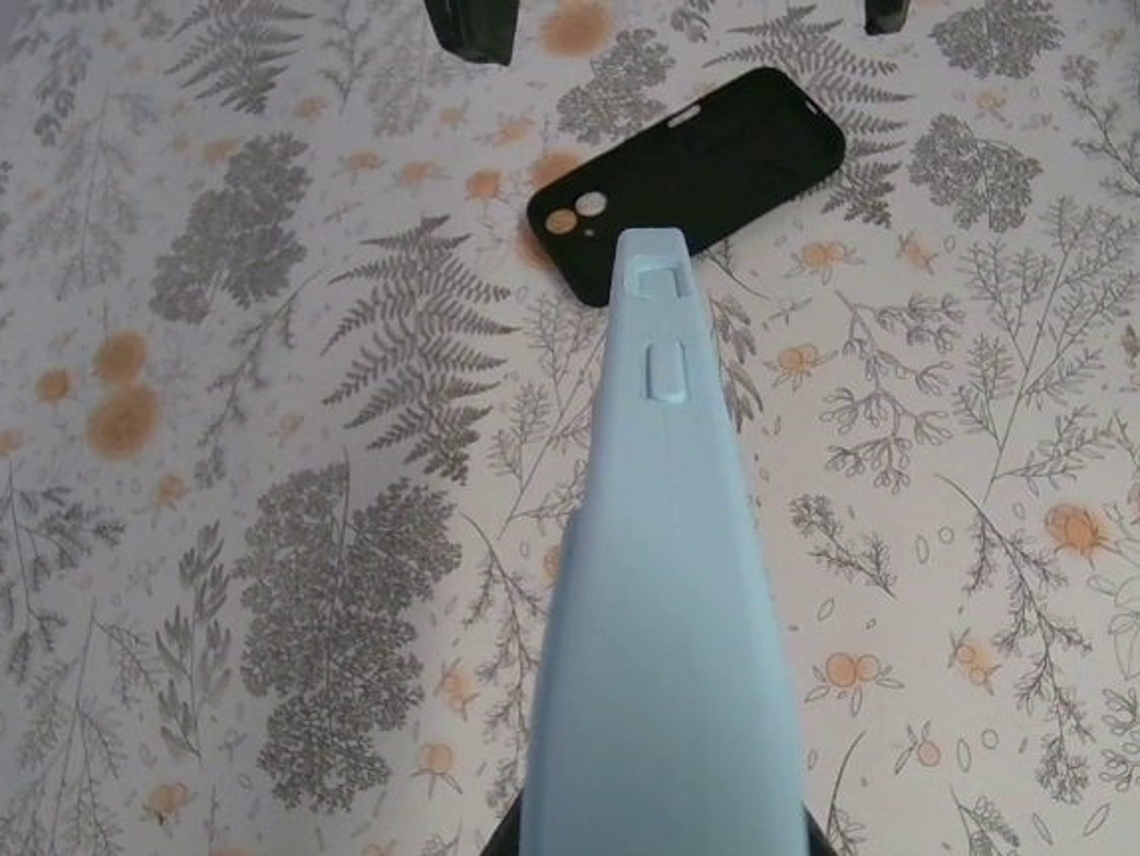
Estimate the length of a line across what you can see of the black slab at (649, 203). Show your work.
True size ≈ 15.5 cm
Opposite edges: (551, 259), (820, 107)
Size in the image = sqrt((820 - 551)^2 + (259 - 107)^2) = 309 px
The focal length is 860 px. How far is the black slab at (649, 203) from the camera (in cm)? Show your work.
Distance from the camera = focal length * true size / size in the image = 860 * 15.5 / 309 = 43.1 cm
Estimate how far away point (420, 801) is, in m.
0.336
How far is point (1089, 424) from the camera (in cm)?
35.1
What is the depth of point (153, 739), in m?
0.364
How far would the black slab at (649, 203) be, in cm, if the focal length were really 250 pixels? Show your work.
Distance from the camera = focal length * true size / size in the image = 250 * 15.5 / 309 = 12.5 cm
